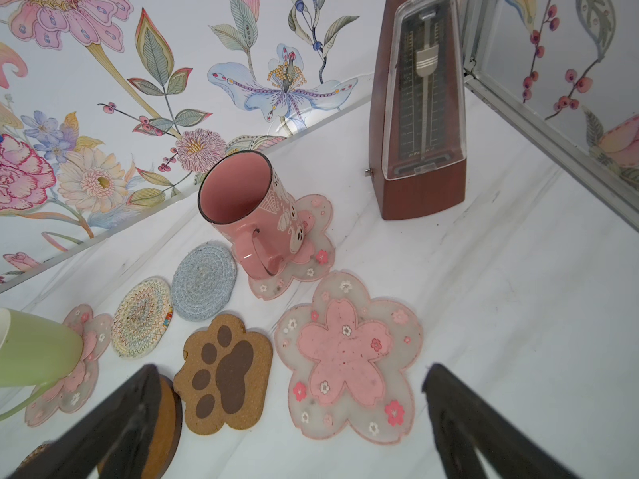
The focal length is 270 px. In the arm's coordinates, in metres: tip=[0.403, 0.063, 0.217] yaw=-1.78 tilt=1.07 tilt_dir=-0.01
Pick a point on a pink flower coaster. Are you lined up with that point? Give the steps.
Pink flower coaster: at (348, 356)
Going straight down, the gripper lands at: (360, 397)
Offset right in the image ≈ -0.007 m
Offset up in the image ≈ 0.034 m
Image right, in the arm's axes = (cos(yaw), sin(yaw)) = (cos(-1.78), sin(-1.78)) = (-0.208, -0.978)
Image up, in the arm's axes = (-sin(yaw), cos(yaw)) = (0.978, -0.208)
Move = offset right · image right + offset up · image up = -0.007 · (-0.208, -0.978) + 0.034 · (0.978, -0.208) = (0.035, 0.000) m
Target = tip + move = (0.403, 0.063) + (0.035, 0.000) = (0.438, 0.063) m
Distance to move = √(0.035² + 0.000²) = 0.035 m
Lined up (within 0.02 m)? 0.035 ≥ 0.02, so no
